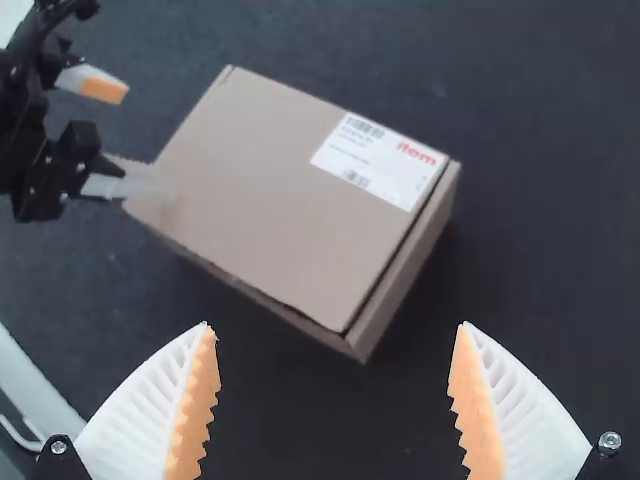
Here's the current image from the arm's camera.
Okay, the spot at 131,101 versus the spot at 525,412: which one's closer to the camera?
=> The spot at 525,412.
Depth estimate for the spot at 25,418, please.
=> Approx. 15.5 inches.
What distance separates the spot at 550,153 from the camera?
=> Approx. 16.0 inches.
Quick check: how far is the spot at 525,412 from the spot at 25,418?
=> Approx. 17.1 inches.
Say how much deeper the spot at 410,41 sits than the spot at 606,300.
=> Approx. 3.9 inches.
